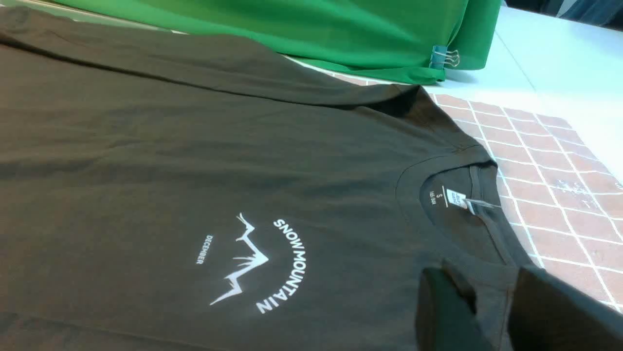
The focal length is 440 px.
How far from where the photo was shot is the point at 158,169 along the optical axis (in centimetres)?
37.9

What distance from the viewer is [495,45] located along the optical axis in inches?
36.74

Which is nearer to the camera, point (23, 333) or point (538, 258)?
point (23, 333)

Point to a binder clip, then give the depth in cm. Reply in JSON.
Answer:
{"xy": [445, 56], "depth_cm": 67.9}

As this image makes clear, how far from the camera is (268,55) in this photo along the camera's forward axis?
624 millimetres

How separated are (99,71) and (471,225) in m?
0.442

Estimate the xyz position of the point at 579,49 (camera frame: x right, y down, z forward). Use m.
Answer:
(0.597, -0.308, 1.023)

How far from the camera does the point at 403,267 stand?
0.341 m

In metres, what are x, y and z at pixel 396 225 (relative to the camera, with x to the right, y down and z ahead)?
(0.065, 0.036, 0.380)

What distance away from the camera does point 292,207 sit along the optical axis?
1.232 ft

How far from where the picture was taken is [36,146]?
37.4 cm

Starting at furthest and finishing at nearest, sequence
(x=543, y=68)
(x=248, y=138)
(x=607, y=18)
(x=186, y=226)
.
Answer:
(x=607, y=18) → (x=543, y=68) → (x=248, y=138) → (x=186, y=226)

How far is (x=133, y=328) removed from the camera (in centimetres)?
25.9

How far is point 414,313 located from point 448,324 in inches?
9.11

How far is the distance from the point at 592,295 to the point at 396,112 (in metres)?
0.300

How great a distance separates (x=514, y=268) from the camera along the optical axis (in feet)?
1.175

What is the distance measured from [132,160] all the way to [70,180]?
0.050m

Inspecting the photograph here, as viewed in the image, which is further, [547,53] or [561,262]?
[547,53]
